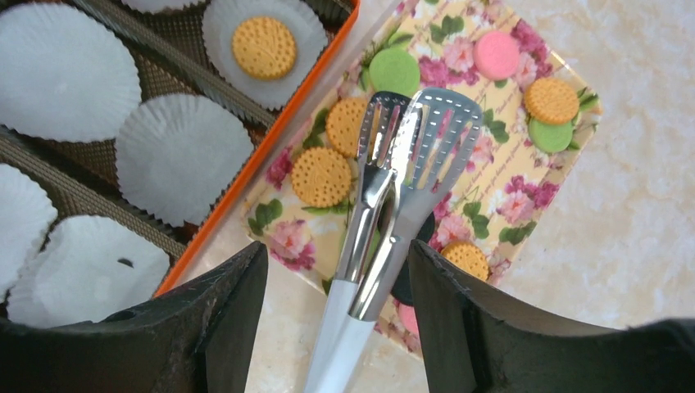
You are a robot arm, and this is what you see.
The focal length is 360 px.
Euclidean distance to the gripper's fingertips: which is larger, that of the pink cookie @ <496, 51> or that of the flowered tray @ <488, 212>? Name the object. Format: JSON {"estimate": "pink cookie"}
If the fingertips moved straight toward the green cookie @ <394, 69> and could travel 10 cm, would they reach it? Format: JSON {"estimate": false}
